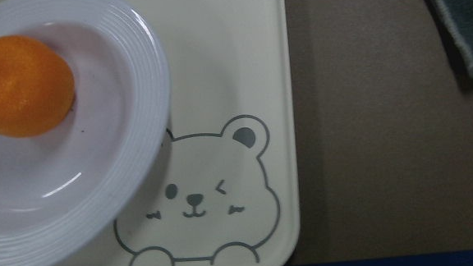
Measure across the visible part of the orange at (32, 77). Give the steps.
Real size ≈ 6.8 cm
Edge pixels: (32, 38), (32, 135)
Size in the image = 135 - 38 = 97 px
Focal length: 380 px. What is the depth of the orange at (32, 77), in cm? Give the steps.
Distance = focal length × real size / size in the image = 380 × 6.8 / 97 = 26.6 cm
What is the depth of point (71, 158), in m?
0.266
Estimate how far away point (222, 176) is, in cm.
25.1
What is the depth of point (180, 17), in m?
0.302
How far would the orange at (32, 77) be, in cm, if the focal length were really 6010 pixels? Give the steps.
Distance = focal length × real size / size in the image = 6010 × 6.8 / 97 = 421.3 cm
